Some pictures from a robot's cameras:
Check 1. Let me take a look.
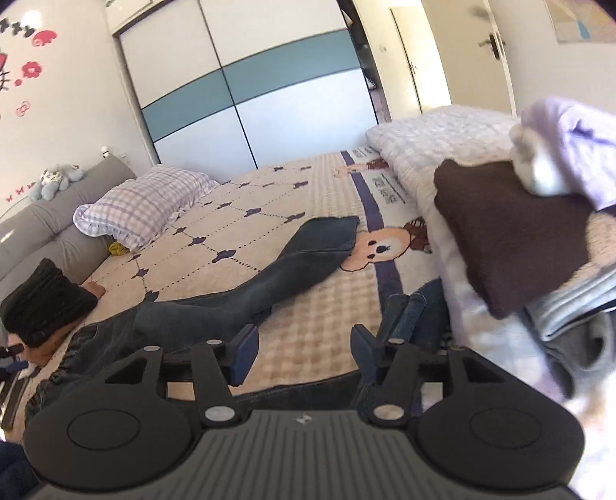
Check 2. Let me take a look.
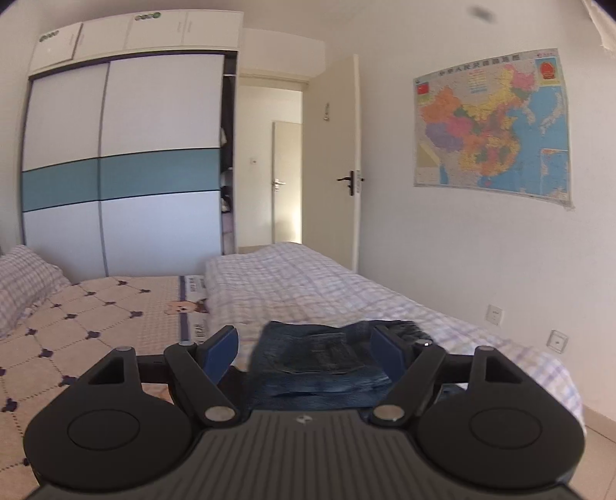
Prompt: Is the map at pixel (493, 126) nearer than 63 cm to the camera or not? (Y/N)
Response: N

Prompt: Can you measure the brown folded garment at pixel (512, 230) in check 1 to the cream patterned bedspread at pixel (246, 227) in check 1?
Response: Roughly 69 cm.

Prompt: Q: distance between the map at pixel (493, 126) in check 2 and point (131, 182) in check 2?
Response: Somewhere around 218 cm.

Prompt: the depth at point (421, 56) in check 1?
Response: Estimated at 210 cm.

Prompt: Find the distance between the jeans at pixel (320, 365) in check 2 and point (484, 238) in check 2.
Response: About 129 cm.

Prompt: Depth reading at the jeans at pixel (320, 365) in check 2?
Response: Approximately 33 cm.

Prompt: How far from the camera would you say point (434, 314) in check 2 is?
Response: Around 75 cm.

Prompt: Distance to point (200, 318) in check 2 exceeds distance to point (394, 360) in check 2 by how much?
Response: Roughly 86 cm.

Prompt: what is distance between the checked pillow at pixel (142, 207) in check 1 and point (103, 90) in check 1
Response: roughly 131 cm

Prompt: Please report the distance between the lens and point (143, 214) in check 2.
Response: The camera is 172 cm from point (143, 214) in check 2.

